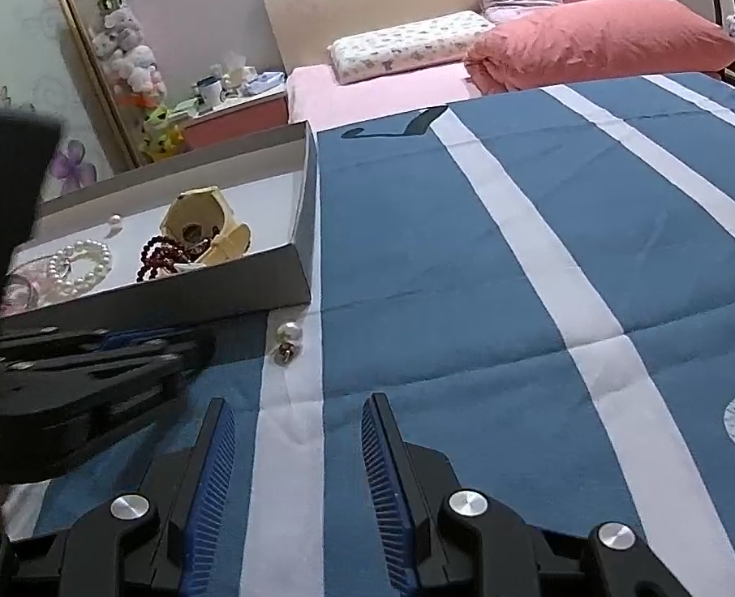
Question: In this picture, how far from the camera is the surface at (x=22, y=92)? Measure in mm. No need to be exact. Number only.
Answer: 1393

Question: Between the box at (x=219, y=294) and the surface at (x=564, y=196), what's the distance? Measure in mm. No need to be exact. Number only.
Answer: 209

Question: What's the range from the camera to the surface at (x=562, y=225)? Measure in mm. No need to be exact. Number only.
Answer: 264

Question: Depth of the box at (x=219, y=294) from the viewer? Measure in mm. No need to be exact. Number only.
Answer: 246

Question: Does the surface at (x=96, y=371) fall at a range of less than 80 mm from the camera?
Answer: Nope.

